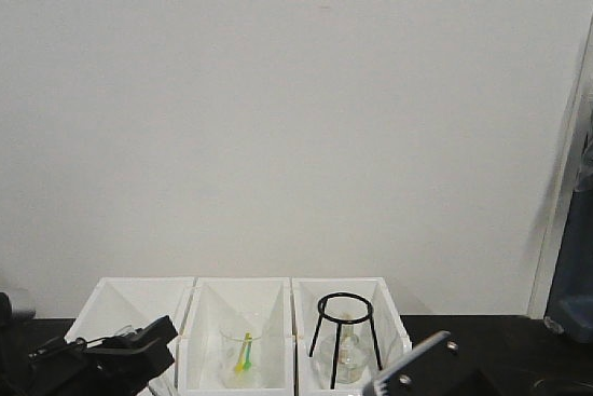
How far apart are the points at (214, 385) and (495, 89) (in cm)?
63.6
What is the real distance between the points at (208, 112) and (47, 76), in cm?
24.9
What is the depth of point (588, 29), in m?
0.782
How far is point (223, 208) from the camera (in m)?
0.899
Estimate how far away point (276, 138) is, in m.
0.853
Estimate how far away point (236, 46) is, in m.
0.797
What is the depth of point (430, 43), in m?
0.801
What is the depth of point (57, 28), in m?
0.783
